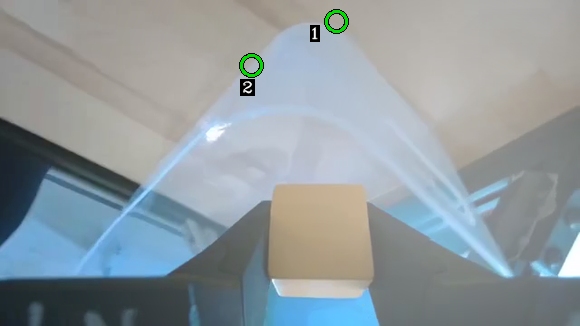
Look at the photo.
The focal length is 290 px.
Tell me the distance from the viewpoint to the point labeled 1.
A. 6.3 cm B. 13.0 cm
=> B
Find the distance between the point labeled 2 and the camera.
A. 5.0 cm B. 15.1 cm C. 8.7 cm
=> B
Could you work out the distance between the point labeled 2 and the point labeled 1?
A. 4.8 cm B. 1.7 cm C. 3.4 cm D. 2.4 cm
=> A
